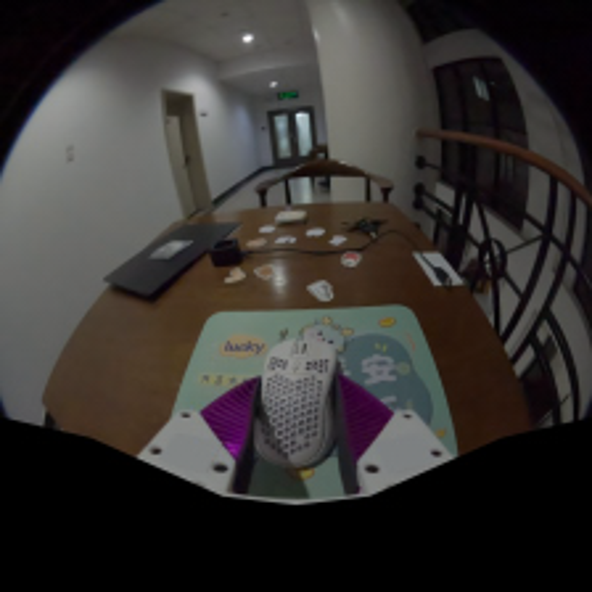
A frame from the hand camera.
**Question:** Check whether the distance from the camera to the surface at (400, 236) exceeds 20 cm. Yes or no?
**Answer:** Yes.

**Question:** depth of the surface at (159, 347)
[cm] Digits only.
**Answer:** 25.5

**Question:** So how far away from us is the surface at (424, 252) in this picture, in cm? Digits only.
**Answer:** 37.8

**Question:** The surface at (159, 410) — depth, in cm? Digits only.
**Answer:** 18.4

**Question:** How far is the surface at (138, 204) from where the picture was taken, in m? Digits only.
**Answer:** 1.855

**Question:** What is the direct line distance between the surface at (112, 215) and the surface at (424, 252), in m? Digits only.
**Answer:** 2.321

